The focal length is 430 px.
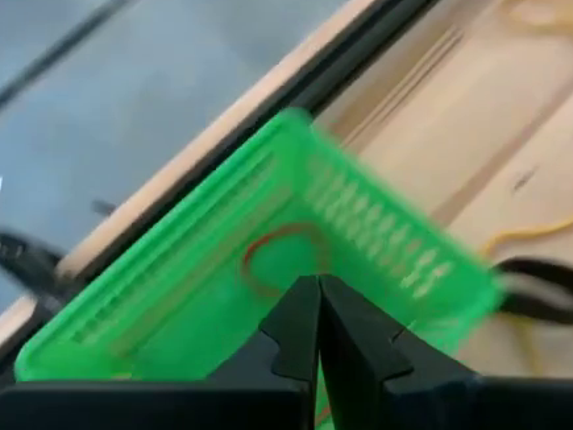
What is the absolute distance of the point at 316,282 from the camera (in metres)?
0.100

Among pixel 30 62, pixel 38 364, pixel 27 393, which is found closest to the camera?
pixel 27 393

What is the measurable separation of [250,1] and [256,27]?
0.114 m

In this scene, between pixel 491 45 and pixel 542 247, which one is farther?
pixel 491 45

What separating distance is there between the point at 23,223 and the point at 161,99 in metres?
0.570

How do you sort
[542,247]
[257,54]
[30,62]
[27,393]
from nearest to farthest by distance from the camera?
[27,393] → [542,247] → [257,54] → [30,62]

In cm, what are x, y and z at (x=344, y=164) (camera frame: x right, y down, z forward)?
(2.3, -2.0, 17.1)

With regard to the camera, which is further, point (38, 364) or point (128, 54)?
point (128, 54)

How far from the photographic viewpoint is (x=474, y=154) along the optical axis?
0.226 meters

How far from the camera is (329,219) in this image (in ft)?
0.698

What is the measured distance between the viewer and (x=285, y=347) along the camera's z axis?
2.61 inches

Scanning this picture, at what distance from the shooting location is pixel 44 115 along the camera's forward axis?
1.420 m

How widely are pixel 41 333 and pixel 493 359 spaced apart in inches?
7.56

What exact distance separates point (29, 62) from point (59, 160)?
45.7cm

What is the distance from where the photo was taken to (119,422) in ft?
0.115

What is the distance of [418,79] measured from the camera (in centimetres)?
24.7

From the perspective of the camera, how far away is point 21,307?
224 millimetres

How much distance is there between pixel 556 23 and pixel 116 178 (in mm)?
1240

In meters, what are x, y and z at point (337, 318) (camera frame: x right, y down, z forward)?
(0.010, 0.020, 0.080)

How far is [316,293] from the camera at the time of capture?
0.092m

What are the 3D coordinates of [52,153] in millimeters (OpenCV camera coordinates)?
(-753, -197, 1359)

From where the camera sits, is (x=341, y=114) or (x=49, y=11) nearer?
(x=341, y=114)

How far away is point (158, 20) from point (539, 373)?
1.611 metres
